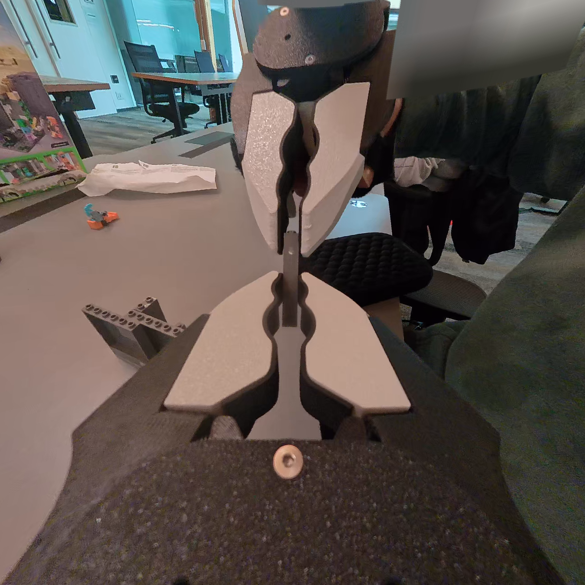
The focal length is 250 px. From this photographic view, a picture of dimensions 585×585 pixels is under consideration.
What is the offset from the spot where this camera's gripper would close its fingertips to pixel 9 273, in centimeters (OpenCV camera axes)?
(-33.6, -1.3, 14.9)

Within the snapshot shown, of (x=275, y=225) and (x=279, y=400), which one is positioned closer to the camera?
(x=275, y=225)

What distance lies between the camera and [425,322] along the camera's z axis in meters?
0.39

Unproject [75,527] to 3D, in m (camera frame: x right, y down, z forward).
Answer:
(-0.038, 0.041, 0.043)

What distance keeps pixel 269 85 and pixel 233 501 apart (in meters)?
0.18

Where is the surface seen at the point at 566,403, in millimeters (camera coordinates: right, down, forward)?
(138, 56, 124)

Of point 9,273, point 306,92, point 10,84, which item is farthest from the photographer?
point 10,84

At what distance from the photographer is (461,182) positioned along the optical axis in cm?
79.7

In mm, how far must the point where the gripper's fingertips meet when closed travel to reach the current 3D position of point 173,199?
442

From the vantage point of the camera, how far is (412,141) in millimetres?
237

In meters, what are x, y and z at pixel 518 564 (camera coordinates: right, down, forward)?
(0.035, 0.043, 0.038)

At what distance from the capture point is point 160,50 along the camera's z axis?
4.61 meters

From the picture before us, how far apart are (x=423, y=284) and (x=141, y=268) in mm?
363

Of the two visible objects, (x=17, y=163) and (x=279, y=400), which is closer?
(x=279, y=400)

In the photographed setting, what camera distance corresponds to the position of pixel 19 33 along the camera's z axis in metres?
3.32

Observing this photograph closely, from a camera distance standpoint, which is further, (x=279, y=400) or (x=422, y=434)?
(x=279, y=400)

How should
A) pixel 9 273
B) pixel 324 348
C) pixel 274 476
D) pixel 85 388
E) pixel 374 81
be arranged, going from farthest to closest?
pixel 9 273 → pixel 85 388 → pixel 374 81 → pixel 324 348 → pixel 274 476

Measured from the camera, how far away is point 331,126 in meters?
0.13

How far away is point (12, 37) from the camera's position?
1.270ft

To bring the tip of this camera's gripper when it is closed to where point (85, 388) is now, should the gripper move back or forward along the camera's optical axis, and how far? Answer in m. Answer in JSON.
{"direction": "forward", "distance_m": 0.056}

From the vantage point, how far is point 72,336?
0.23m

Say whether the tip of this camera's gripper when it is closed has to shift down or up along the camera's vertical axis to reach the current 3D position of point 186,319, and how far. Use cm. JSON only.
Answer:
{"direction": "down", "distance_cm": 3.8}

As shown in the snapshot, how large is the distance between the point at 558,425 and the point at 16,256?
0.54 meters

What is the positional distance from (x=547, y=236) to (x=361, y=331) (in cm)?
23.0

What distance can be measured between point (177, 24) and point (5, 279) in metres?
6.73

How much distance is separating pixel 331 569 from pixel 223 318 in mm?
71

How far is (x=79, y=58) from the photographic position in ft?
13.28
